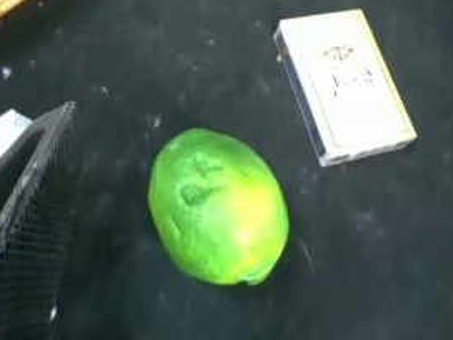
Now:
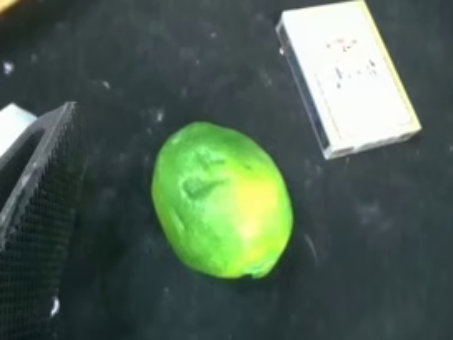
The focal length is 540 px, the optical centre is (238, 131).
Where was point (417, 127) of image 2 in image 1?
[412, 135]
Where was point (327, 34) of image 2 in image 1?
[324, 42]
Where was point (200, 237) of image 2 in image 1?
[197, 243]
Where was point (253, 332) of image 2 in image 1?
[249, 339]
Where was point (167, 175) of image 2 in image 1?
[164, 182]
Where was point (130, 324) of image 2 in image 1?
[126, 329]
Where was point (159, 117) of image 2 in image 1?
[156, 123]
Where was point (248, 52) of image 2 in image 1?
[246, 59]
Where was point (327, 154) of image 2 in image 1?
[323, 161]
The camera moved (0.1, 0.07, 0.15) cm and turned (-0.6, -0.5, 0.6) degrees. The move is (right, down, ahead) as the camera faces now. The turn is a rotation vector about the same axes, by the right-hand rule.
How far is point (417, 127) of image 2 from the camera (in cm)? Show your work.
In image 1: (412, 135)
Lens distortion: small
Without the rotation = (412, 135) rotated by (0.6, 0.5, -0.6) degrees = (417, 127)
Parallax in x = 417 − 417 = 0 px, too small to triangulate
Depth by eye ≈ 33.6 cm
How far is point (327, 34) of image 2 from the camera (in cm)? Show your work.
In image 1: (324, 42)
Lens distortion: small
Without the rotation = (324, 42) rotated by (0.6, 0.5, -0.6) degrees = (328, 35)
Parallax in x = 328 − 327 = 1 px, too small to triangulate
Depth by eye ≈ 34.8 cm
